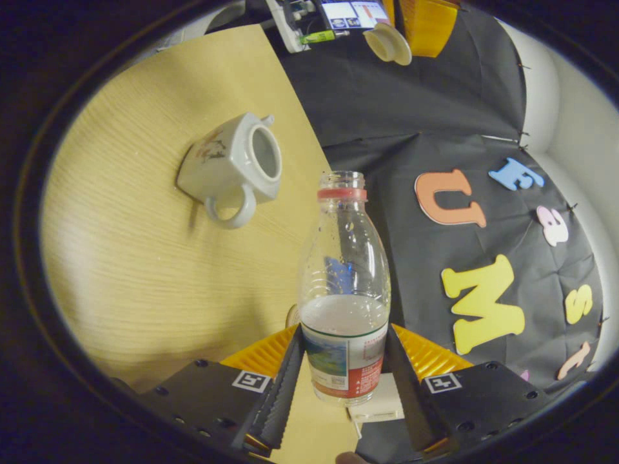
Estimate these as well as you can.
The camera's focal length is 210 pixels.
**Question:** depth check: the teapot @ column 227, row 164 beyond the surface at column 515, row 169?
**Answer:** No

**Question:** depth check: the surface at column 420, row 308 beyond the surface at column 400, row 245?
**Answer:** No

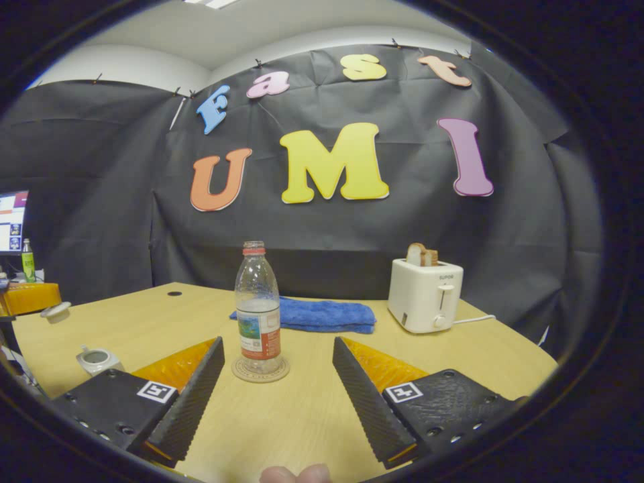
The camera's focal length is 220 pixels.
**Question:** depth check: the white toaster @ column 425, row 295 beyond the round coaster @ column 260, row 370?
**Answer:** Yes

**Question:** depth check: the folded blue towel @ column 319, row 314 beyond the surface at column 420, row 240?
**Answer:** No

